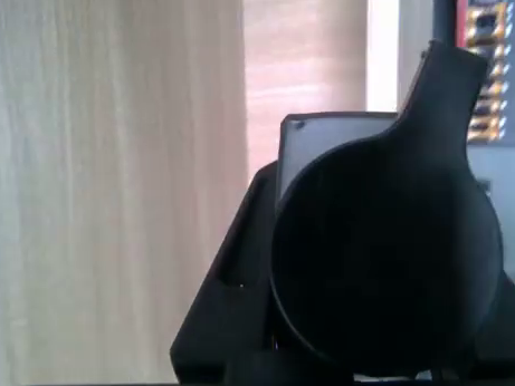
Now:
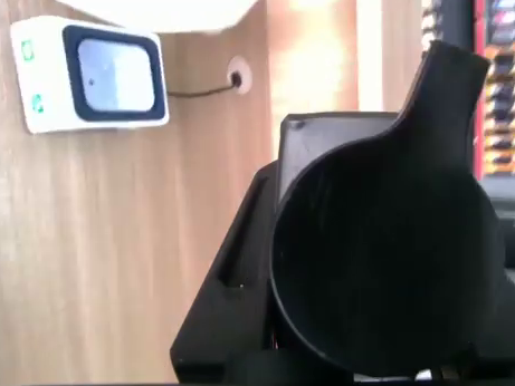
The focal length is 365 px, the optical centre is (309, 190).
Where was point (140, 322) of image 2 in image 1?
[53, 235]
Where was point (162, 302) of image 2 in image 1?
[89, 213]
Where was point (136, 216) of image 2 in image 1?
[47, 79]
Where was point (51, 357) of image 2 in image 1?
out of view
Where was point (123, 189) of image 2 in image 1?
[23, 29]
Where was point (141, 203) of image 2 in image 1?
[55, 61]
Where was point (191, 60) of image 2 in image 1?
out of view
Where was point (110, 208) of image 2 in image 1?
out of view
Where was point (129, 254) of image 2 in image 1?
[34, 132]
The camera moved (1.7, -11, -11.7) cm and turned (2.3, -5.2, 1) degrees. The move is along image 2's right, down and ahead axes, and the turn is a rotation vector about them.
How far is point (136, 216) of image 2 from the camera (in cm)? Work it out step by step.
In image 1: (47, 79)
Lens distortion: too large to triangulate
Depth ≈ 44.0 cm
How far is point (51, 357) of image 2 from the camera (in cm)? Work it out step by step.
In image 1: out of view, so can't triangulate
Depth ≈ 36.5 cm
